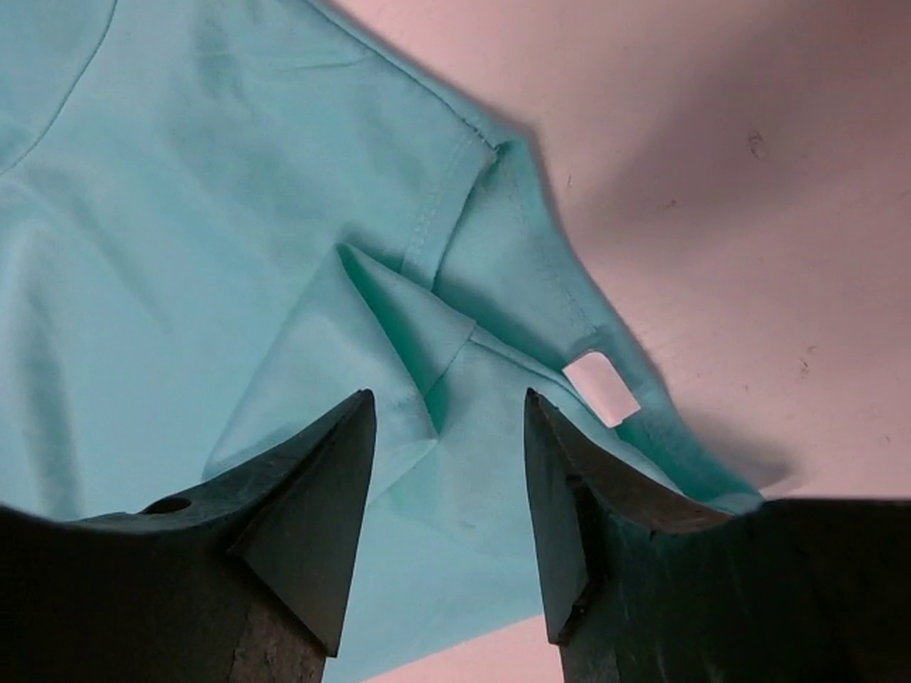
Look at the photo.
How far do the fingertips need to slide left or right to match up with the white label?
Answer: right 5.1 cm
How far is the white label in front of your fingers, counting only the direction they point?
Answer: approximately 2.9 cm
